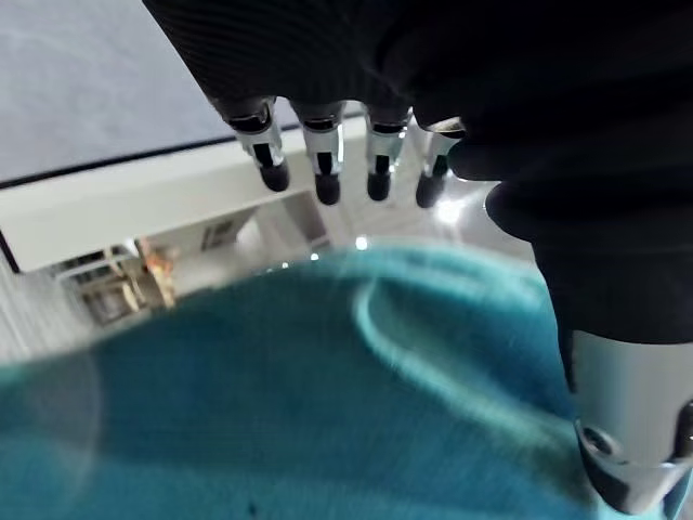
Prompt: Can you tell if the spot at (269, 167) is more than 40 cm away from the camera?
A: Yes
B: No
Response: B

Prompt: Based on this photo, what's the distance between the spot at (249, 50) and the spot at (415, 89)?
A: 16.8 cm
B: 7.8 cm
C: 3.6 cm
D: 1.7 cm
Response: C

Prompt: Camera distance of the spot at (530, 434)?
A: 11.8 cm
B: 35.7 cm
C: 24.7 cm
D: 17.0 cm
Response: A

